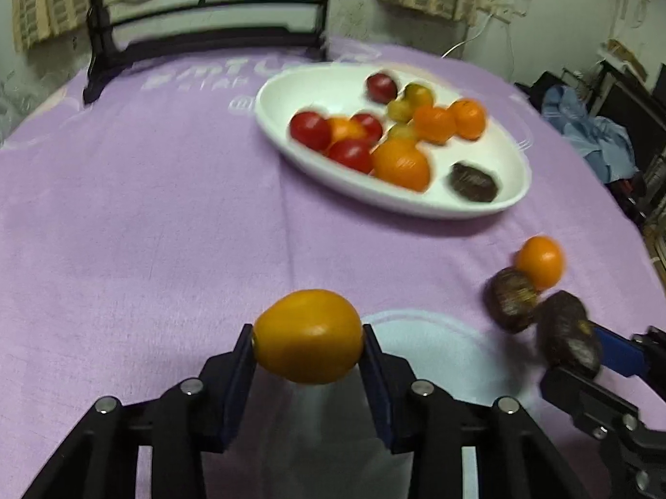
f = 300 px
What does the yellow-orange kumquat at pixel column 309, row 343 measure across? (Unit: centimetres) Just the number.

3.9

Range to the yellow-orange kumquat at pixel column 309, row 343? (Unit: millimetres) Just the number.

98

